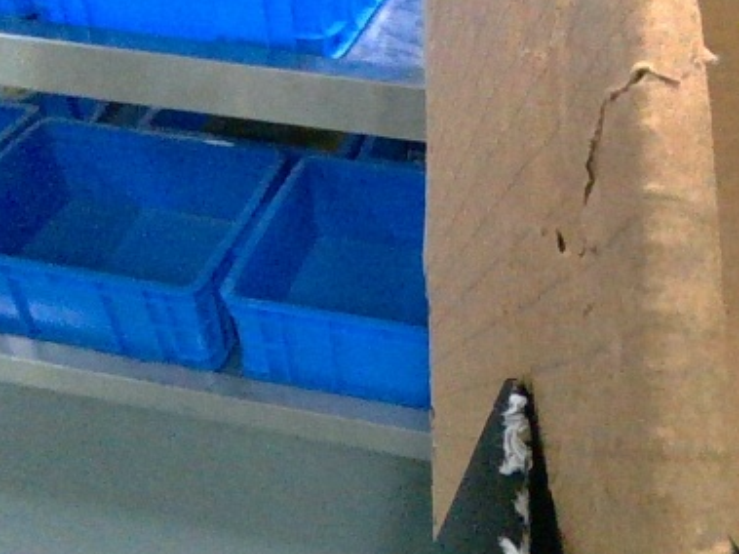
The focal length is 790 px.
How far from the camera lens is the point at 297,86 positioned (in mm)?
729

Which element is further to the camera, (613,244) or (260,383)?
(260,383)

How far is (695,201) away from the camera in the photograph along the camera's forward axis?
0.056 meters

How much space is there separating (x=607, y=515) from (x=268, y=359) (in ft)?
3.272

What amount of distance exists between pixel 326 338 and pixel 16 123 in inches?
26.87

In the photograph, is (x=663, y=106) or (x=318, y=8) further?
(x=318, y=8)

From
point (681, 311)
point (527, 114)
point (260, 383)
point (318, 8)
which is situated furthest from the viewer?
point (260, 383)

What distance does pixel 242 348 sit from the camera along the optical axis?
1.062 metres

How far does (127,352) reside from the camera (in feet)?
3.625

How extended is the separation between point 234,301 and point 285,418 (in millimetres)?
169

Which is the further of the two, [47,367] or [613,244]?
[47,367]

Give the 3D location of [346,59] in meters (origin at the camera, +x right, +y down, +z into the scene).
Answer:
(-0.022, -0.206, 0.743)

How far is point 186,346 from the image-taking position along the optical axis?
3.493 feet

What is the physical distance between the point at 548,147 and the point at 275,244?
109.7 centimetres

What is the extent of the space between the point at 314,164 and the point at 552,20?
115.4 cm

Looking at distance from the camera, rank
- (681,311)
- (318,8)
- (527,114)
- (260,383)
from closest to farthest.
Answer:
(681,311) → (527,114) → (318,8) → (260,383)

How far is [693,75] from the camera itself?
0.057 m

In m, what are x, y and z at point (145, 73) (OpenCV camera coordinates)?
(-0.209, -0.193, 0.765)

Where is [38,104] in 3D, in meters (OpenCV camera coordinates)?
(-0.554, -0.295, 1.398)

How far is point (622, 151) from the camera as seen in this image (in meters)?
0.061

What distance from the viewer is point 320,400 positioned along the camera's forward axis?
1047 mm

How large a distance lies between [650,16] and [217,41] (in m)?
0.765

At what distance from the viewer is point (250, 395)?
3.496ft
